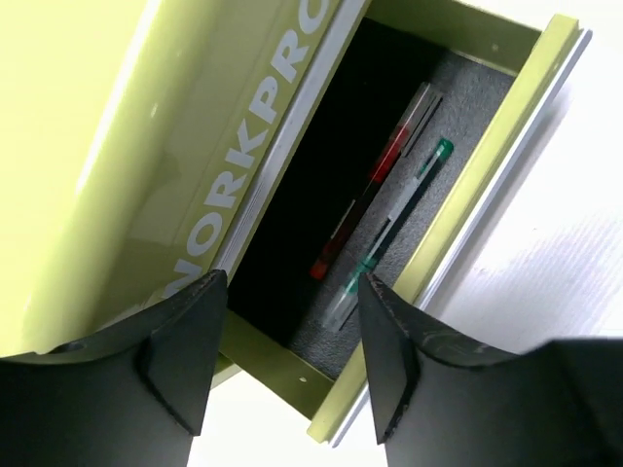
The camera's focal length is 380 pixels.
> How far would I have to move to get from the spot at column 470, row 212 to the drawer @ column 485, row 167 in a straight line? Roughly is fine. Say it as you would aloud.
Two centimetres.
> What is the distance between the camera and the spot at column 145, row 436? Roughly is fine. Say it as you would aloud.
Eight centimetres.
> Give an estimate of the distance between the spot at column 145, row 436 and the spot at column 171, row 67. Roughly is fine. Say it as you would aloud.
Eight centimetres.
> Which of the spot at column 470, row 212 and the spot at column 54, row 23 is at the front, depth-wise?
The spot at column 54, row 23.
